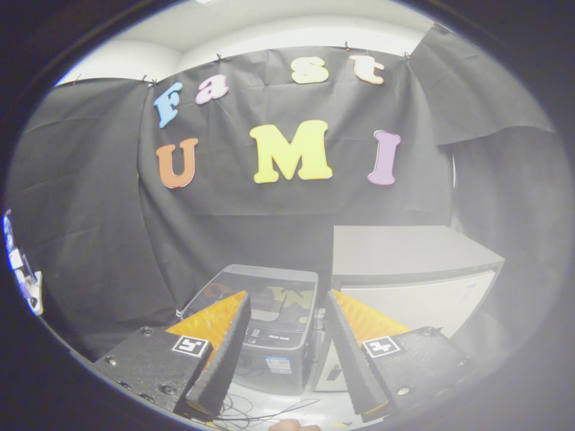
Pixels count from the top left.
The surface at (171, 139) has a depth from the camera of 92.2 cm.
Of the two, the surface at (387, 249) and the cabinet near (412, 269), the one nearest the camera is the cabinet near (412, 269).
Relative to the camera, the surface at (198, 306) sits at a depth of 50.0 cm.
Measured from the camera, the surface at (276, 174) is 87.0 cm away.
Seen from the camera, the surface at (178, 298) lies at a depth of 107.5 cm.
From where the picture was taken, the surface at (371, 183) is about 81.6 cm away.
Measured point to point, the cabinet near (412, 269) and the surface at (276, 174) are 73.5 cm apart.
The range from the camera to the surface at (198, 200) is 95.8 cm.
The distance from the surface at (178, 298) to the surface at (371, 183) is 145.3 cm.
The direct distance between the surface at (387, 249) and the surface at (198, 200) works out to 92.4 cm.
